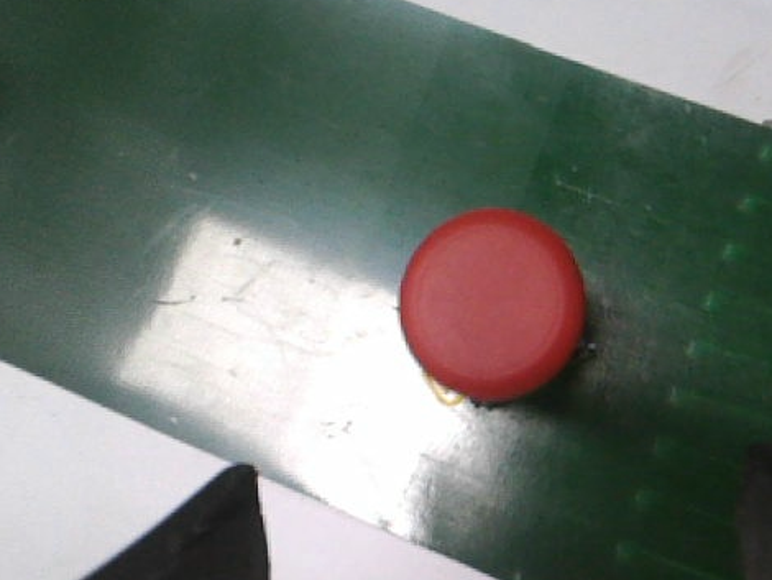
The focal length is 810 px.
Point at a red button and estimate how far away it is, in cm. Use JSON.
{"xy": [493, 301], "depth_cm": 16.2}
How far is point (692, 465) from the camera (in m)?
0.22
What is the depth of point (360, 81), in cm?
24.8
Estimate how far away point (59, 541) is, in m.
0.31
